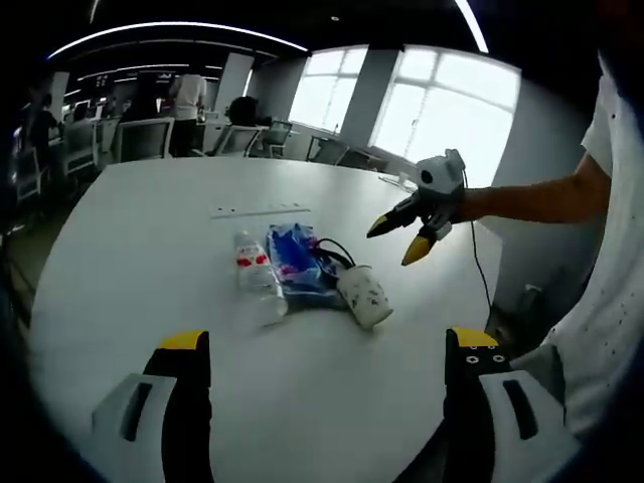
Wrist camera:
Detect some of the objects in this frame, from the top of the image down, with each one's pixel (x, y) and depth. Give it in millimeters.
1. office chair: [235, 140]; 1581 mm
2. office chair: [273, 140]; 2911 mm
3. blue plastic bag: [301, 276]; 319 mm
4. white paper cup: [365, 297]; 297 mm
5. clear plastic bottle: [265, 302]; 256 mm

